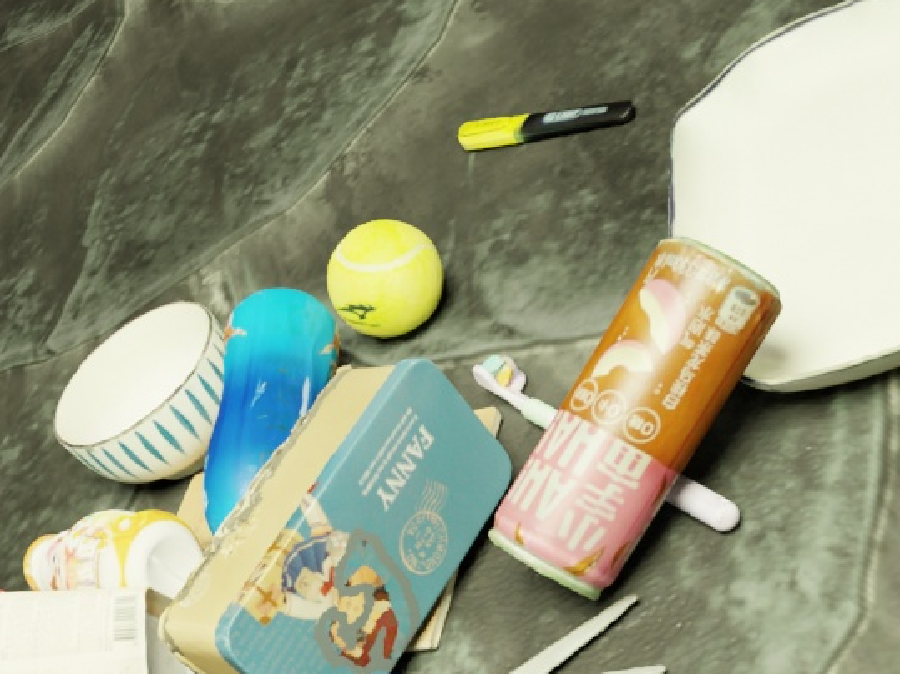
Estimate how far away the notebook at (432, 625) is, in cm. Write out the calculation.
Opposite edges: (177, 513), (501, 414)
Physical span across the view ~ 17.5 cm
Span in the image = sqrt((501 - 177)**2 + (513 - 414)**2) = 339 px
Focal length ~ 1530 px
Depth = focal length * physical span / span in the image = 1530 * 17.5 / 339 = 79.0 cm
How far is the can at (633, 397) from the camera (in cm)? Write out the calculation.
Opposite edges: (734, 259), (542, 575)
Physical span across the view ~ 15.5 cm
Span in the image = sqrt((734 - 542)**2 + (575 - 259)**2) = 370 px
Depth = focal length * physical span / span in the image = 1530 * 15.5 / 370 = 64.1 cm
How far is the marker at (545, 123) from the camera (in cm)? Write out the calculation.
Opposite edges: (457, 139), (634, 110)
Physical span across the view ~ 10.7 cm
Span in the image = sqrt((634 - 457)**2 + (139 - 110)**2) = 179 px
Depth = focal length * physical span / span in the image = 1530 * 10.7 / 179 = 91.5 cm
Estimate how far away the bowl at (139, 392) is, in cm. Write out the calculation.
Opposite edges: (152, 309), (152, 482)
Physical span across the view ~ 10.3 cm
Span in the image = 482 - 309 = 173 px
Depth = focal length * physical span / span in the image = 1530 * 10.3 / 173 = 91.1 cm
